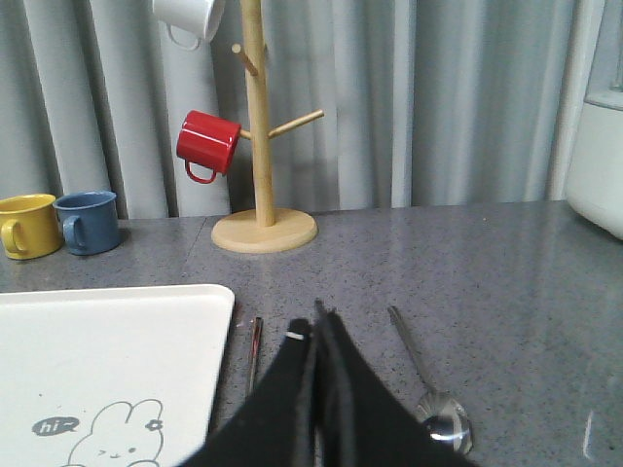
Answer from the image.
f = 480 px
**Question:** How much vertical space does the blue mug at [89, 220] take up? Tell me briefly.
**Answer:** The blue mug at [89, 220] rises 6.8 cm from the table.

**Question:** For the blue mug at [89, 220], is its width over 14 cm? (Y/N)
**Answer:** N

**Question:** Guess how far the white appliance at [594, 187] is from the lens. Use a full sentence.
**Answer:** Seen from the camera, the white appliance at [594, 187] lies at a depth of 61.8 cm.

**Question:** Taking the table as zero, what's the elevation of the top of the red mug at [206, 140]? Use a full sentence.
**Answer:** The top of the red mug at [206, 140] is 16.4 cm above the table.

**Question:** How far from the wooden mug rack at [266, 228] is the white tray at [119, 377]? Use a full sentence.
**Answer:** Measured point to point, the white tray at [119, 377] and the wooden mug rack at [266, 228] are 31.3 cm apart.

